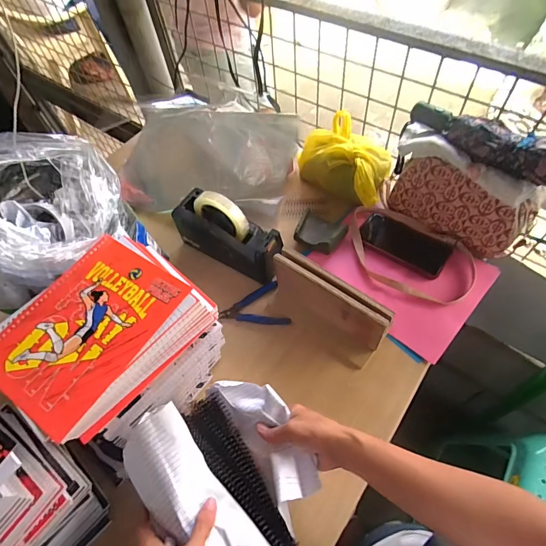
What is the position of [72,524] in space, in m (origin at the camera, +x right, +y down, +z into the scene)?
(-0.255, 0.320, 0.471)

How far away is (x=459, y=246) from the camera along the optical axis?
0.675 meters

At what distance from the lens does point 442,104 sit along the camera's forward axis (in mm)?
622

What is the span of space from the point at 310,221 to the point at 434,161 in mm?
241

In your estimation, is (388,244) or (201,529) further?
(388,244)

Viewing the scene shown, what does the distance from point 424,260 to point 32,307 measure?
0.694 meters

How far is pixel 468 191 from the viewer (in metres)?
0.609

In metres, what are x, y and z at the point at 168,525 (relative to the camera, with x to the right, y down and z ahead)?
(-0.117, 0.281, 0.412)

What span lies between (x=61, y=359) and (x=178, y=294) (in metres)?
0.137

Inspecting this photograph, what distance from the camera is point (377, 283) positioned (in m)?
0.663

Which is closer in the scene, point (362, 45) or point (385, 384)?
point (385, 384)

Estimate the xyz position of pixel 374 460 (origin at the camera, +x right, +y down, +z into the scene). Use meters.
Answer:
(0.111, 0.205, 0.404)

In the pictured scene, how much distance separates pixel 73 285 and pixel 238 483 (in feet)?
1.001

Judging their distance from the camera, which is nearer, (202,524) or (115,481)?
(202,524)

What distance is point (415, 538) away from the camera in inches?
16.54

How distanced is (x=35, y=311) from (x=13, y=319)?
0.025 metres

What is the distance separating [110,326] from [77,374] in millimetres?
56

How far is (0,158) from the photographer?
1.545 ft

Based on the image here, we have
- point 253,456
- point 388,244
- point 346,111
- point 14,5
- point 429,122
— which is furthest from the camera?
point 14,5

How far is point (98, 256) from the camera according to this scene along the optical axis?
17.95 inches

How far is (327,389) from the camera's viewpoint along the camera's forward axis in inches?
23.02

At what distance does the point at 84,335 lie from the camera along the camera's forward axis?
0.404 metres

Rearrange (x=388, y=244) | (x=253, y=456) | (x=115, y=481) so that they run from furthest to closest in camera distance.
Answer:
(x=388, y=244) > (x=115, y=481) > (x=253, y=456)
